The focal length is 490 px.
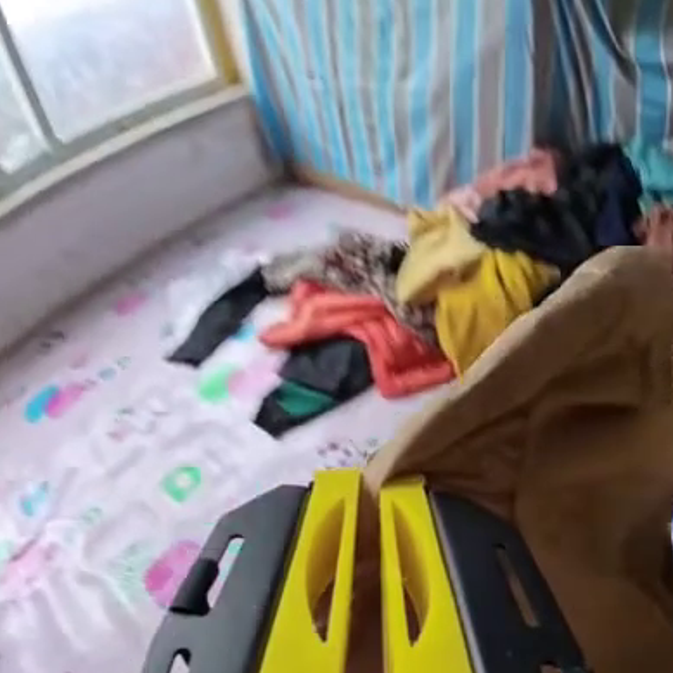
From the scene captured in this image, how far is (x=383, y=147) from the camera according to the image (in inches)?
62.55

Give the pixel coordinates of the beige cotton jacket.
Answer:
(635, 417)

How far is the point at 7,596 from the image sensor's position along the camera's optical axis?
2.718 feet

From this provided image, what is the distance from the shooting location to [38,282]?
5.720ft

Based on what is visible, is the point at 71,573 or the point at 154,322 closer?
the point at 71,573

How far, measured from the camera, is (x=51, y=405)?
1.351 m

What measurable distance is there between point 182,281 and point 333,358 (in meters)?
0.726

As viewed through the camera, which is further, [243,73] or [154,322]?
[243,73]

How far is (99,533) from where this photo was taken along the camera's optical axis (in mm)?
911

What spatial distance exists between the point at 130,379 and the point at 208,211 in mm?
1014

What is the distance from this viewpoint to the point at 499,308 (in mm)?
874

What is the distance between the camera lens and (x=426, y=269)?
97.2cm

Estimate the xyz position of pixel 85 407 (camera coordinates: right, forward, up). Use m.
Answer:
(-0.717, 1.286, -0.168)

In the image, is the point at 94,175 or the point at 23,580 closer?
the point at 23,580

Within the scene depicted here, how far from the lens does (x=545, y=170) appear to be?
3.811 ft

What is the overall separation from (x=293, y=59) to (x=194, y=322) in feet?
3.465

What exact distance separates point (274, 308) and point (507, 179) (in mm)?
719

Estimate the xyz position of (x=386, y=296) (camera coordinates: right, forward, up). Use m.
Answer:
(0.107, 1.068, 0.088)
